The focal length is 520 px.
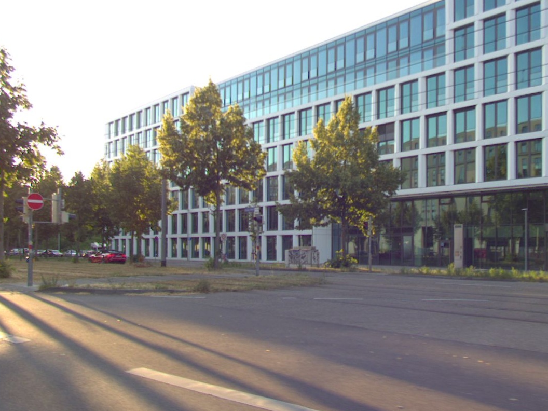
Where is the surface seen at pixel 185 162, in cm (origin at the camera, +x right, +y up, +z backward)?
(-478, 228, -2847)

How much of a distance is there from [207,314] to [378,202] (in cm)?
2473

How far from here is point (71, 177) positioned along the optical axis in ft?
144

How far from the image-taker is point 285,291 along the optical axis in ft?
51.3

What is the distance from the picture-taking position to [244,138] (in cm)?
2932

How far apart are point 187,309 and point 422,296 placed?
6.40m

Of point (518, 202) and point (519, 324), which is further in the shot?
point (518, 202)

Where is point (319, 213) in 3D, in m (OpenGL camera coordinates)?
(3.30, -0.52, -36.92)

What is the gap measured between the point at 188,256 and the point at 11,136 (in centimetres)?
4867

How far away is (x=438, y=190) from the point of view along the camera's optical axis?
147ft

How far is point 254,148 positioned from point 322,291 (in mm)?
15421

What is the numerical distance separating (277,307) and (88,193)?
35.6 meters

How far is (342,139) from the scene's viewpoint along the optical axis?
35.1 meters

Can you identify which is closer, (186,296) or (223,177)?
(186,296)

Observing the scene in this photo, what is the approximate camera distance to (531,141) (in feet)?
130

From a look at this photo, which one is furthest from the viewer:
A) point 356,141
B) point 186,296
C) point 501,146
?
point 501,146

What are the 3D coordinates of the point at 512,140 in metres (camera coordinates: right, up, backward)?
(18.69, 4.95, -40.38)

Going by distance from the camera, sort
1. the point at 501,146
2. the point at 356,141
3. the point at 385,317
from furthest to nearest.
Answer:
the point at 501,146 → the point at 356,141 → the point at 385,317

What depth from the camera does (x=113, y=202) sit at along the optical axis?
119 ft

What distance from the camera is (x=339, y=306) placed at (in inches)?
451

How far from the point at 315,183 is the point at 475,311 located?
25.6 m

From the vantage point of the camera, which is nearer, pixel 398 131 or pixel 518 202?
pixel 398 131

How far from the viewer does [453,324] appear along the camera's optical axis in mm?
8823
